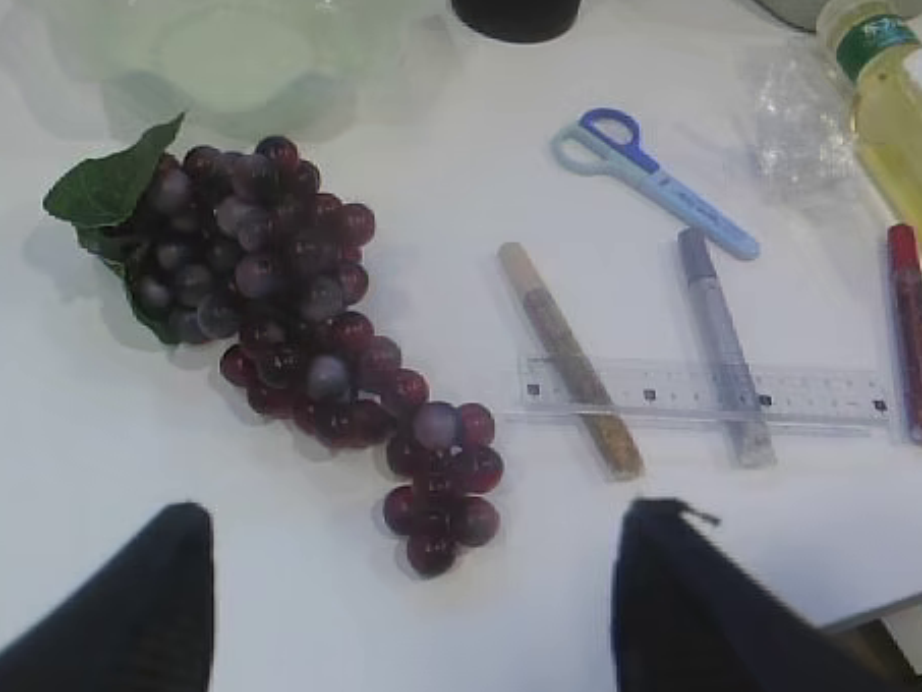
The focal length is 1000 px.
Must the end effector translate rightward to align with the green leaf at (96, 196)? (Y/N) N
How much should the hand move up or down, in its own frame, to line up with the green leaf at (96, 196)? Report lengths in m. 0.033 down
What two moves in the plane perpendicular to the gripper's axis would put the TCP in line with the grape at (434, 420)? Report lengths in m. 0.010 to the right / 0.103 down
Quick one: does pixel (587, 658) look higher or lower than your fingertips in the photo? lower
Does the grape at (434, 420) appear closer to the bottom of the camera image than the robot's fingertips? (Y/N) N
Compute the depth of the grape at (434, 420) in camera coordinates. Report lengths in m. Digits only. 0.376
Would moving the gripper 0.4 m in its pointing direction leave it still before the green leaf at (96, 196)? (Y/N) N
